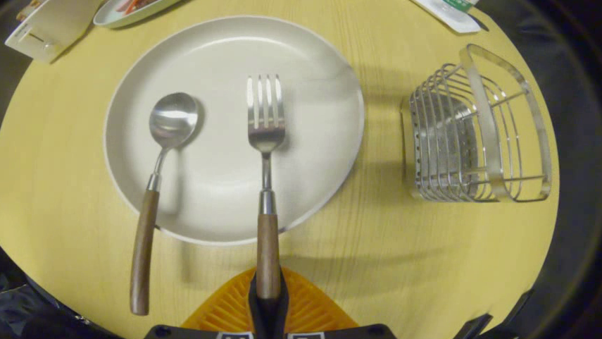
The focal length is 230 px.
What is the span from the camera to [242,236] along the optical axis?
0.142m

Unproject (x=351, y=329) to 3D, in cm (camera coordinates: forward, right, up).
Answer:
(6.3, 2.1, -6.5)

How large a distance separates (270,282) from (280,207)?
0.220 feet

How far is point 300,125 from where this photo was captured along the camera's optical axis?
179mm

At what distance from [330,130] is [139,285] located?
0.602 ft

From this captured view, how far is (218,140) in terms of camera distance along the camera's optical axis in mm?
175

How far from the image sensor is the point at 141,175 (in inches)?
6.27

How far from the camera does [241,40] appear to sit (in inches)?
7.30

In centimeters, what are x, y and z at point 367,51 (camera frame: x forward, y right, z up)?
(20.6, 7.3, 14.1)

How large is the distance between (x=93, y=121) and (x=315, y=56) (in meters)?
0.242

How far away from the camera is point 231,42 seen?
18.5 cm

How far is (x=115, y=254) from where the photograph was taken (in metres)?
0.150

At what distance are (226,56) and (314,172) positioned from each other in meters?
0.147

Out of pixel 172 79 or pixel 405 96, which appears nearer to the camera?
pixel 172 79

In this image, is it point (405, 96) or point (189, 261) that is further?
point (405, 96)

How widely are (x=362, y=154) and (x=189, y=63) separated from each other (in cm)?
18.5

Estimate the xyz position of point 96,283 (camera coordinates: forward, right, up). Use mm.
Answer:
(137, -210, -134)

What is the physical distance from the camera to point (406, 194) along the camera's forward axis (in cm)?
18.4

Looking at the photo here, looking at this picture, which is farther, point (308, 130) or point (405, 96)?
point (405, 96)

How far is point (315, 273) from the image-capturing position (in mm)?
169

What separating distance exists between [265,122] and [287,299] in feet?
0.416
